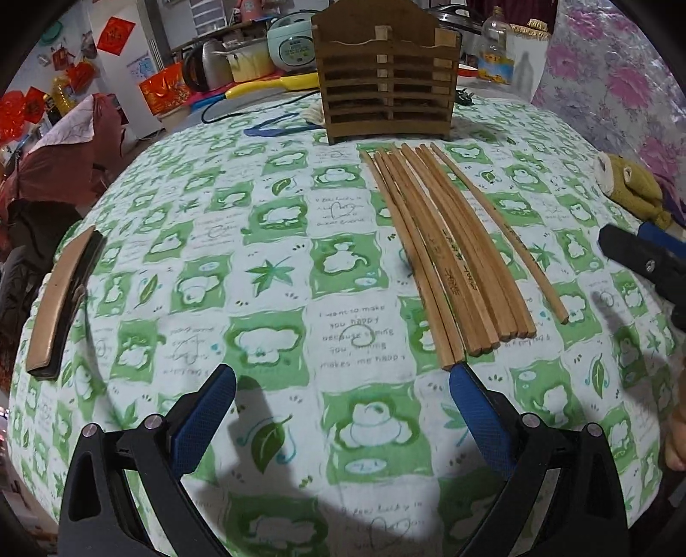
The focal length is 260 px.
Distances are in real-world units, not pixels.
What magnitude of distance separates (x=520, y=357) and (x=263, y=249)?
0.166 meters

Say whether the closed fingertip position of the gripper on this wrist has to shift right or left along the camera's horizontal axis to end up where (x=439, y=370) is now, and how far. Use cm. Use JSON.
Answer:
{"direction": "right", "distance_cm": 4.5}

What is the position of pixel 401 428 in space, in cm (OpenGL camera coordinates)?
(2.4, -5.8, -10.0)

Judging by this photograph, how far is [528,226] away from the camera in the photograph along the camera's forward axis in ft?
0.541

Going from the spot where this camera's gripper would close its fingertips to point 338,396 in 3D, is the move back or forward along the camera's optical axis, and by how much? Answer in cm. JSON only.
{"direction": "back", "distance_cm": 2.0}

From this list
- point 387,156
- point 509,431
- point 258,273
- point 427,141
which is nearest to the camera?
point 509,431

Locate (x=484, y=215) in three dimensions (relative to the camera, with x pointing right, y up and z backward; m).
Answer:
(0.106, 0.058, -0.174)

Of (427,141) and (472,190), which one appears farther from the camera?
(427,141)

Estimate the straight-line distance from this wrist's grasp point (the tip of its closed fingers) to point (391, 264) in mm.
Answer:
62

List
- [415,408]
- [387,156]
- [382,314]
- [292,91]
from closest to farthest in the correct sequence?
[415,408], [382,314], [387,156], [292,91]

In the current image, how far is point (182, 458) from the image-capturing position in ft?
0.187

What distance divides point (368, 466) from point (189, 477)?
85 mm

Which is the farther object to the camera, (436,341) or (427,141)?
(427,141)

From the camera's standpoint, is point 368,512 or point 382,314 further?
point 382,314

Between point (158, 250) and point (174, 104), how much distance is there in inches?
75.53

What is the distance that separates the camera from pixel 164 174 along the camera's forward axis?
0.265 meters

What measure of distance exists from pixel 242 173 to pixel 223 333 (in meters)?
0.173

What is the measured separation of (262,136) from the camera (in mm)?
278

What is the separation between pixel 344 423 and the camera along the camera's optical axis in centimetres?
10.3

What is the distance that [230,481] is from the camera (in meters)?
0.087

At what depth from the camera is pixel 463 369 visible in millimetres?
98

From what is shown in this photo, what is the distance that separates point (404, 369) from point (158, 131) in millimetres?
2739

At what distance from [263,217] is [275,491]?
0.572 ft

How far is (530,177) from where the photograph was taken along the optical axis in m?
0.203

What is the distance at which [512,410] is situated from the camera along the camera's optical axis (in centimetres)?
6.9

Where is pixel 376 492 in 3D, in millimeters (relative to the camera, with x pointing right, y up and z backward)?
(13, -82, -84)

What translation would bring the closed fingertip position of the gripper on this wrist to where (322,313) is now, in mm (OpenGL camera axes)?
(-11, 23, -6)
